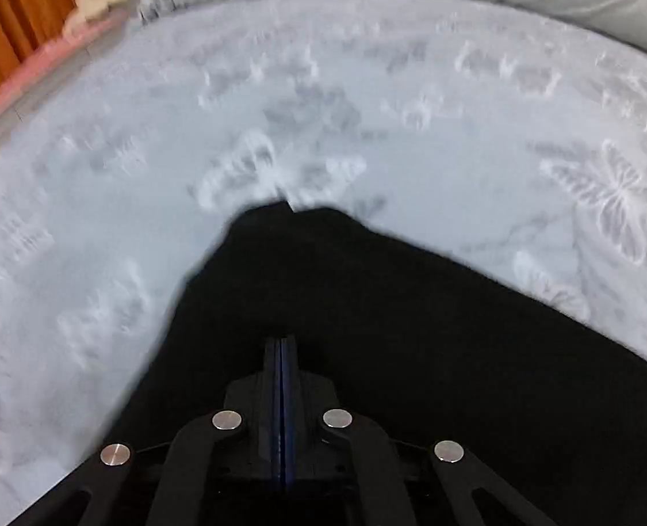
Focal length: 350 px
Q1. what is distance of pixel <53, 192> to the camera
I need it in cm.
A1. Around 30.9 cm.

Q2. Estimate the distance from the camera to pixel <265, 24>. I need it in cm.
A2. Around 52.8 cm.

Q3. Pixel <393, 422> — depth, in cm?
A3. Around 13.5 cm.

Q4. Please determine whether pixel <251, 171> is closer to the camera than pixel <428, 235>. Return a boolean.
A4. False

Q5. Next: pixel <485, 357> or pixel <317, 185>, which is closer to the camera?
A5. Pixel <485, 357>.

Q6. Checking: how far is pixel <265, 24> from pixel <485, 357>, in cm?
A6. Around 62.5 cm.

